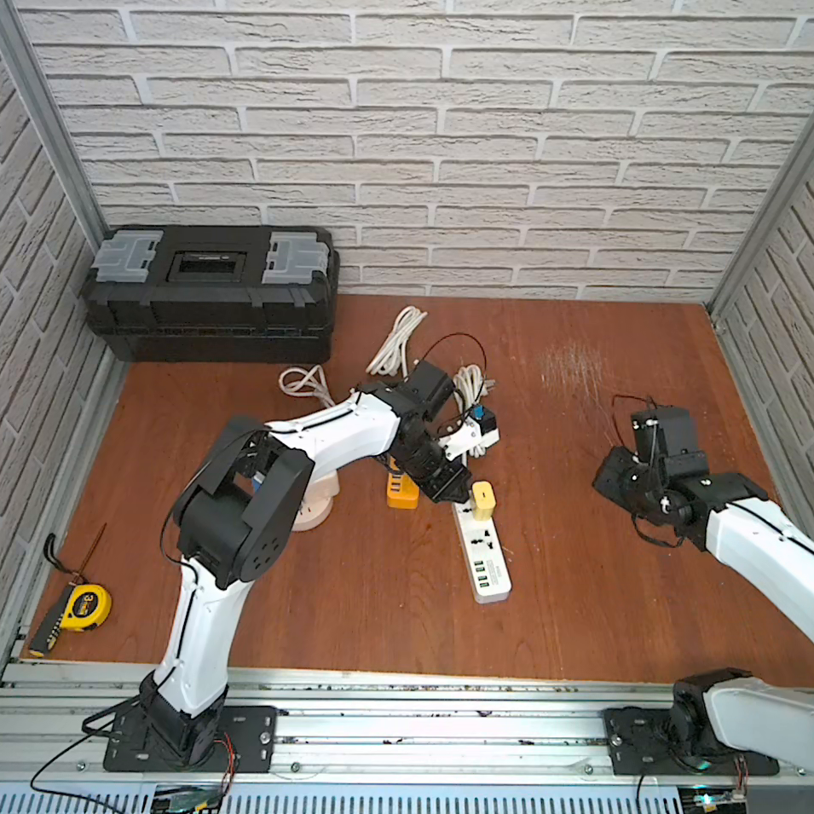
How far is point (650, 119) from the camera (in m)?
0.979
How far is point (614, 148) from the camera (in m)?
1.017
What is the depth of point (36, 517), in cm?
96.9
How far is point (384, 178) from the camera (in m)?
1.067
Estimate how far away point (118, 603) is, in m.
0.869
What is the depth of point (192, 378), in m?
1.112
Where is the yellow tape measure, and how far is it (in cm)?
(80, 607), 83.5 cm
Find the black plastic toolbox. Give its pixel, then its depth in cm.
(151, 293), 100.5 cm
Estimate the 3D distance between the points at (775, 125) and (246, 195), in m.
0.874
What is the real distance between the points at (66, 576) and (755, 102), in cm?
124.7
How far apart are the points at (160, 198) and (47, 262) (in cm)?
22.0
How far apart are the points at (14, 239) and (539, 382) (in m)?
0.870
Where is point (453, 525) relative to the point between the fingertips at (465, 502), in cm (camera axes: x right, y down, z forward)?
-1.8, 3.7, 0.8
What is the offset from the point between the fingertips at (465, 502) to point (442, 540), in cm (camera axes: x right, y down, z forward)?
-3.4, 5.9, 0.3
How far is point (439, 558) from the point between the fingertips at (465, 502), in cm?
9.1
